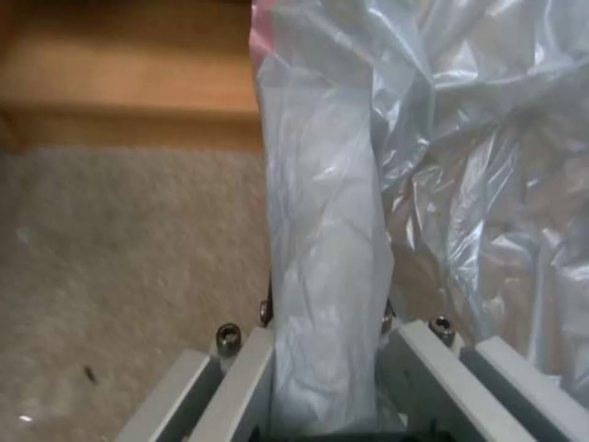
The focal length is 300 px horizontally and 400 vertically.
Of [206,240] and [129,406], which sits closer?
[129,406]

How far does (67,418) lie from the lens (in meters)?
0.282

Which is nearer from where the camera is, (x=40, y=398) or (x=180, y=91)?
(x=40, y=398)

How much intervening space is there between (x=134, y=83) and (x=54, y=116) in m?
0.095

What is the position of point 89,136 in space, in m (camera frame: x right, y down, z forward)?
(-0.266, -0.087, 0.385)

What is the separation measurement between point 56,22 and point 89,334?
316 mm

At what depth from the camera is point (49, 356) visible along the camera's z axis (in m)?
0.298

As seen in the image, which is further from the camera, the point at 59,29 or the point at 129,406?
the point at 59,29

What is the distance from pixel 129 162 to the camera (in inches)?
15.66

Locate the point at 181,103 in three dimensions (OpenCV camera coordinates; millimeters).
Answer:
(-142, -116, 378)

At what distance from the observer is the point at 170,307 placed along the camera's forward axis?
33.7cm

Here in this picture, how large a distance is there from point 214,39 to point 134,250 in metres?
0.252

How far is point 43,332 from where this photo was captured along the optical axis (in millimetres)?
306

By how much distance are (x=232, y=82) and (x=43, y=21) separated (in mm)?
251

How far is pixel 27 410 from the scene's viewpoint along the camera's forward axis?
11.00 inches

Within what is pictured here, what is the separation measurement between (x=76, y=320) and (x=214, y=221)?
6.60 inches

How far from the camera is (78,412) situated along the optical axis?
286 mm

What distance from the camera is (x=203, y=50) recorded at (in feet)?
1.383

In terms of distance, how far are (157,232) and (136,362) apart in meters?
0.116

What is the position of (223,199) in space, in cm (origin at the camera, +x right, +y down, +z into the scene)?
(-9.4, -2.7, 40.3)

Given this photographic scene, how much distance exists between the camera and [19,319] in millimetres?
306
